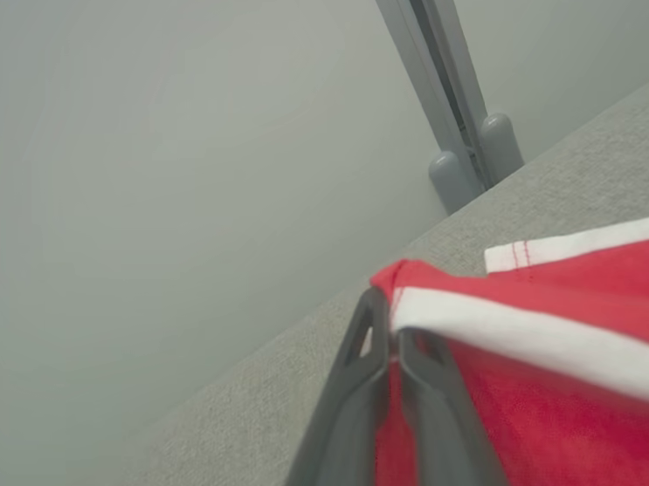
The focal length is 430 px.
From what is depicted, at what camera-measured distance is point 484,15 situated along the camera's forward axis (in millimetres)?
435

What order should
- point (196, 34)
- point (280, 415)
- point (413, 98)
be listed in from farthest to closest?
point (413, 98)
point (196, 34)
point (280, 415)

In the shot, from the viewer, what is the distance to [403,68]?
442mm

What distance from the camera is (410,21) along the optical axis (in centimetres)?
42.3

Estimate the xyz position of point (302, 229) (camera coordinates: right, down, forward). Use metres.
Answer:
(-0.022, -0.014, 0.491)

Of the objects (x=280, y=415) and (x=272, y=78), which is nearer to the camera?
(x=280, y=415)

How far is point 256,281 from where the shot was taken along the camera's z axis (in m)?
0.51

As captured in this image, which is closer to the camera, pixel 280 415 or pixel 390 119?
pixel 280 415

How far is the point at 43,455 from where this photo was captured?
1.748ft

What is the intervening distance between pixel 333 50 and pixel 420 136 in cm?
13.4

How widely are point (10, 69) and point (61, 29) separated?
0.05m

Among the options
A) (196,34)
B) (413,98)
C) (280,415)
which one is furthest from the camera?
(413,98)

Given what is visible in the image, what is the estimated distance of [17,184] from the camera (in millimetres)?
396

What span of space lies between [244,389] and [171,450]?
0.04 meters

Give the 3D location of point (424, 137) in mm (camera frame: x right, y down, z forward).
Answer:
(114, -120, 484)

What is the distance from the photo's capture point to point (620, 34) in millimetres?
481

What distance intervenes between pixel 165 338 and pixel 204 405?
1.000 ft

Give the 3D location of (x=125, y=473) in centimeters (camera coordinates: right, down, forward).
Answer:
(-9.7, 11.3, 22.0)

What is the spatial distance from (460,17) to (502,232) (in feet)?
1.08

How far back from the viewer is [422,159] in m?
0.49

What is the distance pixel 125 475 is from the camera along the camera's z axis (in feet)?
0.72

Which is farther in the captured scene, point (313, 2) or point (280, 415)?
point (313, 2)

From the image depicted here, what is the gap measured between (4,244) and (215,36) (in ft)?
0.84
